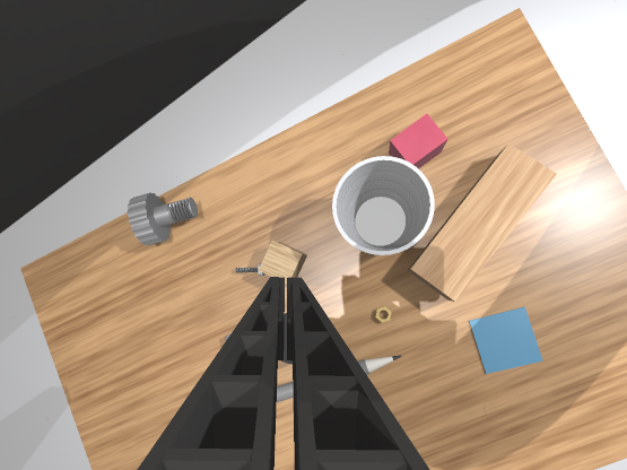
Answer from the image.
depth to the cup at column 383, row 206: 41 cm
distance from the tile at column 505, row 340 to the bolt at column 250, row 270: 23 cm
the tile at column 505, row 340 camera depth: 39 cm
